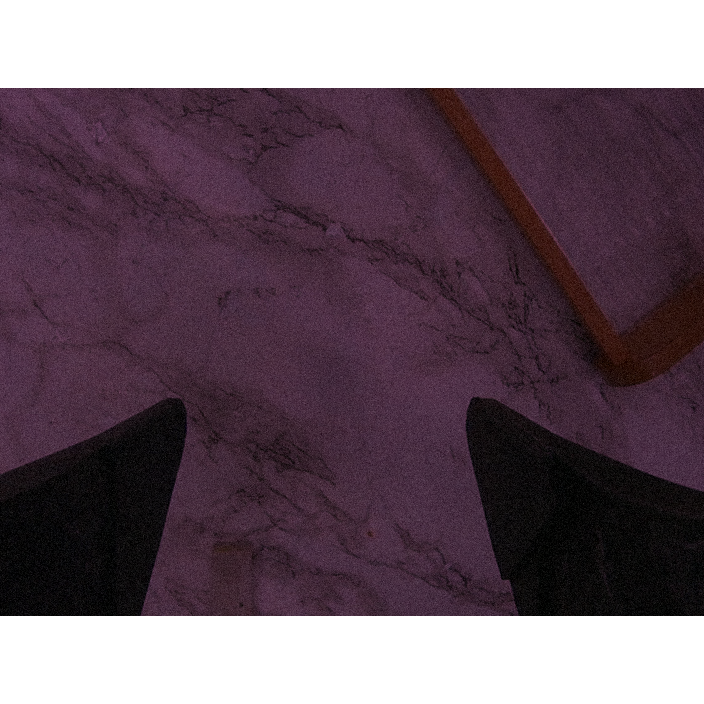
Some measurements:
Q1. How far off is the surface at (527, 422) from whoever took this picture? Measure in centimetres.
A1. Around 12.0 centimetres.

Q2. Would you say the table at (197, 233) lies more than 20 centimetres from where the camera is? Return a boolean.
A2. true

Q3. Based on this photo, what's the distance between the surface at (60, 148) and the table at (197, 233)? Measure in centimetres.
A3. Roughly 7.6 centimetres.

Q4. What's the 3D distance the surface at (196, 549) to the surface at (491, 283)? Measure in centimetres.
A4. Estimated: 20.8 centimetres.

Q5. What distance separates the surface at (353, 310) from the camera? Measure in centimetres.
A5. It's 25.3 centimetres away.

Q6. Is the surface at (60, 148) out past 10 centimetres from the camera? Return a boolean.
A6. true

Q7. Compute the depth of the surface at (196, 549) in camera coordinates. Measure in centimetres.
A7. I'd say 25.1 centimetres.

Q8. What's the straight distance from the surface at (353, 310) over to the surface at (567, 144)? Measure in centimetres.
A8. The distance is about 14.7 centimetres.

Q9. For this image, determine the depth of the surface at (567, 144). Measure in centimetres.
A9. It's about 26.1 centimetres away.

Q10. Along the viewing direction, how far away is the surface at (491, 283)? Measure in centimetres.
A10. It's about 26.1 centimetres away.

